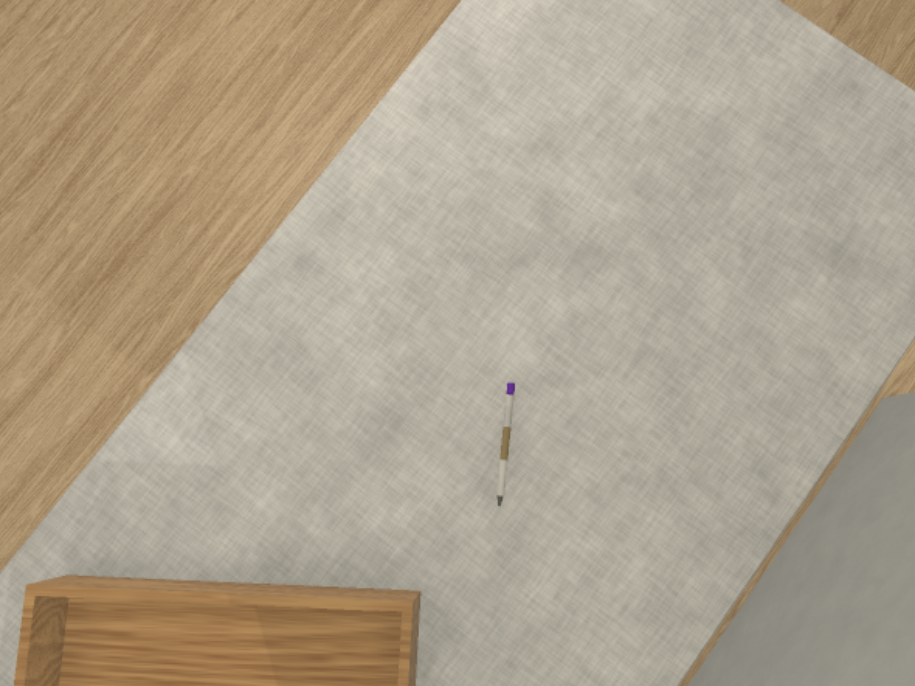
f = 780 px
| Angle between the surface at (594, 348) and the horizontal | 0° |
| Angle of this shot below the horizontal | 80° |
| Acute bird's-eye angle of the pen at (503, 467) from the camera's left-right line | 84° |
